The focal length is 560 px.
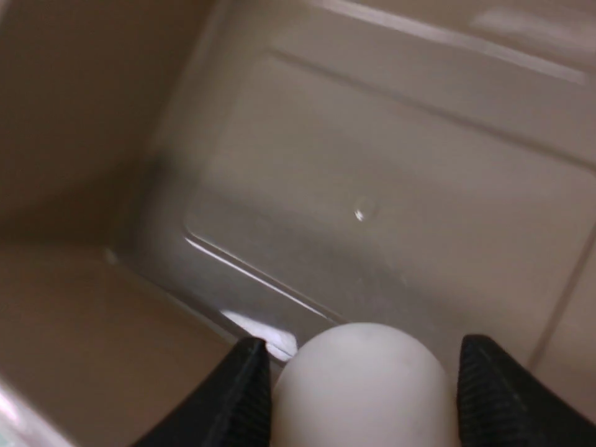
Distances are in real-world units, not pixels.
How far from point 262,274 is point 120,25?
0.417 feet

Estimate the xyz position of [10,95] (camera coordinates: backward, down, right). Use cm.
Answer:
(-23.6, -5.1, -11.3)

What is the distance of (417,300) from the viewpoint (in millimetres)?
234

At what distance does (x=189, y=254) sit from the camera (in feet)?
0.944

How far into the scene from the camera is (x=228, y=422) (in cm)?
8.6

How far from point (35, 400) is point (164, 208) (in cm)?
12.7

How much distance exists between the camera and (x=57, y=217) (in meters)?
0.271

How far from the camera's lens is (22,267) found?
0.853ft

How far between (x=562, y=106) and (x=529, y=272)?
6.9 cm

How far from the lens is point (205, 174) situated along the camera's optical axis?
293 mm

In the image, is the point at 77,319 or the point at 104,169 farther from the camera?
the point at 104,169

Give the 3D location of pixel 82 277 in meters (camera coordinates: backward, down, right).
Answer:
(-0.277, 0.026, -0.102)

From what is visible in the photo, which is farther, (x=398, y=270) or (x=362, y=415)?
(x=398, y=270)

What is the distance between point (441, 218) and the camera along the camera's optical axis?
236 millimetres

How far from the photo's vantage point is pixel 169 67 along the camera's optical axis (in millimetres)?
287

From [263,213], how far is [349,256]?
0.050m

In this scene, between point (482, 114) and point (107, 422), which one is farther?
point (482, 114)
